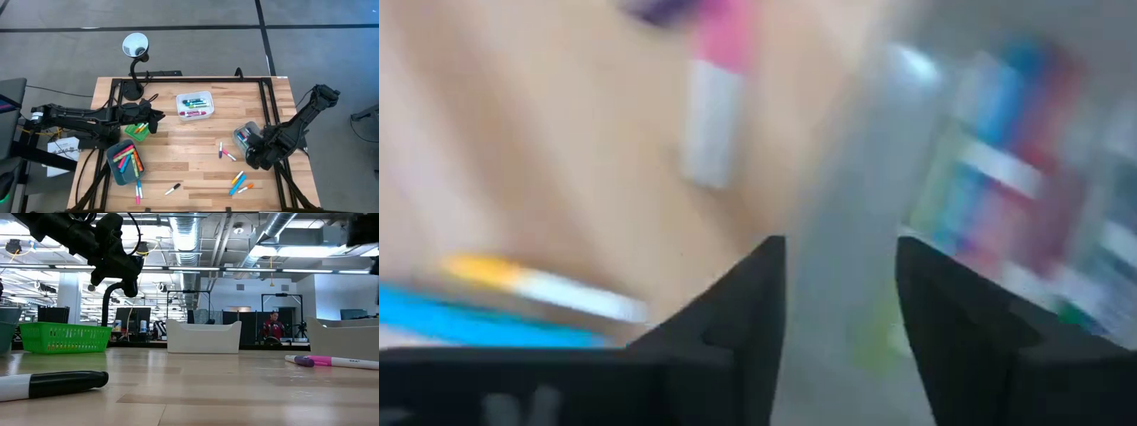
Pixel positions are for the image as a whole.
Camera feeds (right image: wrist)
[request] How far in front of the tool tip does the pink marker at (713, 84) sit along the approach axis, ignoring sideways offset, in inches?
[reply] 4.4
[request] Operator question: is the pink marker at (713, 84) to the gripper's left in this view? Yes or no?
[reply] yes
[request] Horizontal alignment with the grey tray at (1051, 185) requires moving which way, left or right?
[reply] right
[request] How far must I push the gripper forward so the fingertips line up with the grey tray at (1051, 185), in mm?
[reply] 81
